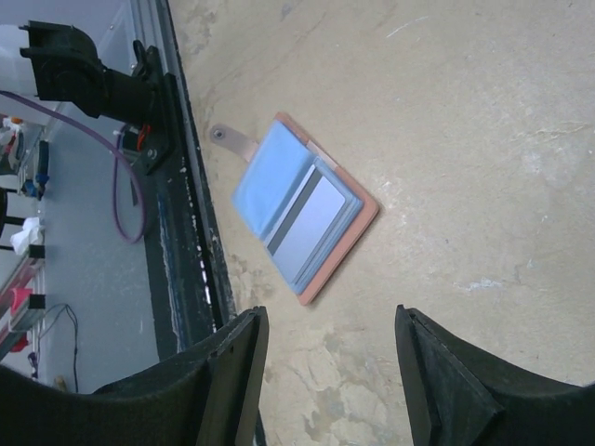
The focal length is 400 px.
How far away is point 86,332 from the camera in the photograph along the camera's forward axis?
64.9cm

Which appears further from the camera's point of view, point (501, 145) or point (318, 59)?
point (318, 59)

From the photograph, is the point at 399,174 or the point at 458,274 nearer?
the point at 458,274

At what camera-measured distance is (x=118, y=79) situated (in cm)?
54.0

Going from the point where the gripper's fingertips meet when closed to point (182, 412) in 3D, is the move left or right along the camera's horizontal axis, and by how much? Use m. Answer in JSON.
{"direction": "left", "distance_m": 0.032}

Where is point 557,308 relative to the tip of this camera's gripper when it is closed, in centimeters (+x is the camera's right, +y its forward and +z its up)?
(12.9, 5.9, -0.9)

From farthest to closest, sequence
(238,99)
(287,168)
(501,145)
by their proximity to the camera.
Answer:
(238,99)
(287,168)
(501,145)

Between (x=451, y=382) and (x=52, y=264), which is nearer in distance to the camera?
(x=451, y=382)

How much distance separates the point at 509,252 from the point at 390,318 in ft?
0.309

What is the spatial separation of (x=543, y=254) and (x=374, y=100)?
0.567 ft

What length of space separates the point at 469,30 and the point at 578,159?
4.71 inches

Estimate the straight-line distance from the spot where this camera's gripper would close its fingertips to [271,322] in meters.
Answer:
0.231

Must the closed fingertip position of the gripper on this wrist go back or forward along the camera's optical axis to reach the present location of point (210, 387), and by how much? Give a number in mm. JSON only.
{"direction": "back", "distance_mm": 58}

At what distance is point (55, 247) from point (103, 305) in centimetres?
28.4

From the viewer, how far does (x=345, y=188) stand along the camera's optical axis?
0.310 meters

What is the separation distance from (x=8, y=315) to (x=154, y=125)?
65.2 centimetres

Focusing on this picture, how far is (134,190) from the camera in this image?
0.600m

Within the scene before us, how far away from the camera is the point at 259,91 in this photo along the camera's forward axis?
42.9 centimetres

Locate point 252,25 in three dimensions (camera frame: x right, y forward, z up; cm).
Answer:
(-4.9, 45.7, 22.0)

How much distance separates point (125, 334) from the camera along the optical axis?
0.555 meters

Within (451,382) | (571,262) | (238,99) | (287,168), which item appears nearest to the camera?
(451,382)

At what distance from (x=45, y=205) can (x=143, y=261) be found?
0.501m

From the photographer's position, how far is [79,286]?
70.1cm

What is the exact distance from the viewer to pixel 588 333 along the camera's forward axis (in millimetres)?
192

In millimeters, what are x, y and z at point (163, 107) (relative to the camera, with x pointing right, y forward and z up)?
(-179, 563, 156)

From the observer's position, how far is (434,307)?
25.6 cm

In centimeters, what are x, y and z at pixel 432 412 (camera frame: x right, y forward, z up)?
(3.4, 9.7, -4.8)
